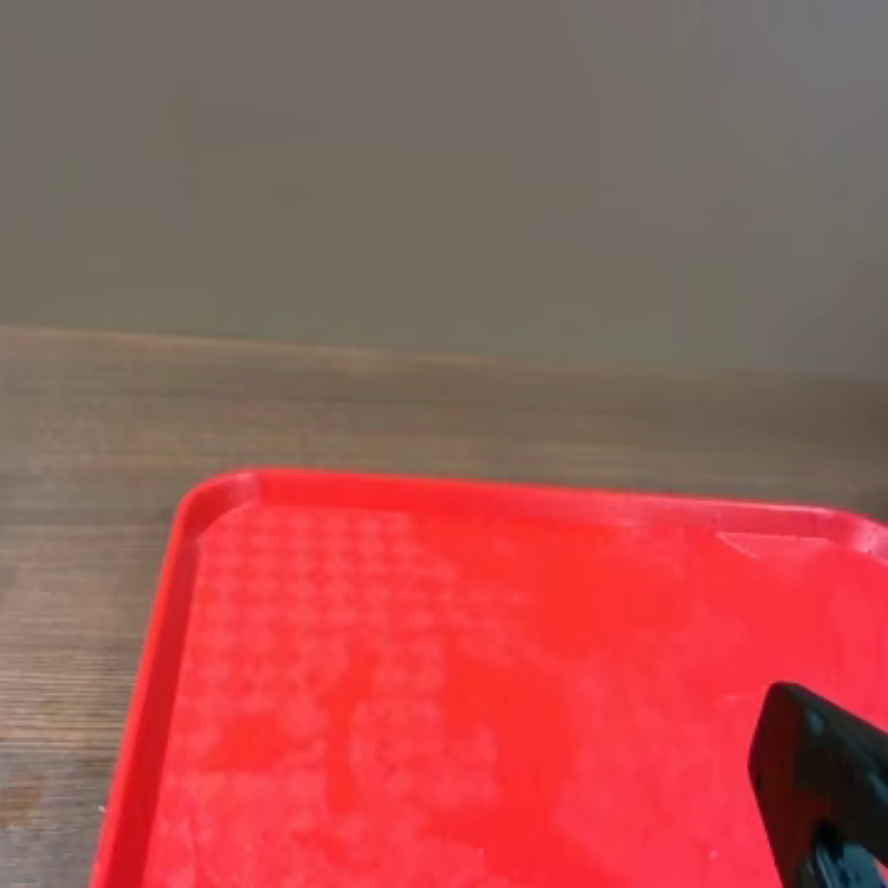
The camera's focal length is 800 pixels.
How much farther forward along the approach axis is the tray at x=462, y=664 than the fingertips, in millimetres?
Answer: Looks like 192 millimetres.
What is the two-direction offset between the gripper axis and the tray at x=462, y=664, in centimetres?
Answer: Move the gripper 4.5 centimetres right and 15.9 centimetres down.
